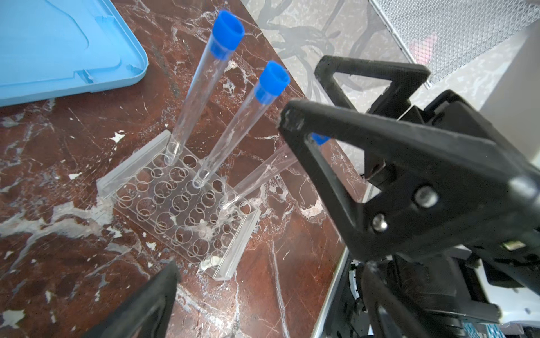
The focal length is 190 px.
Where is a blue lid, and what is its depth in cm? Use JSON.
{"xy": [227, 31], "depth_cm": 10.1}
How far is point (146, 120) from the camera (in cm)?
22.2
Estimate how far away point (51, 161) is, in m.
0.161
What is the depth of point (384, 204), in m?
0.086
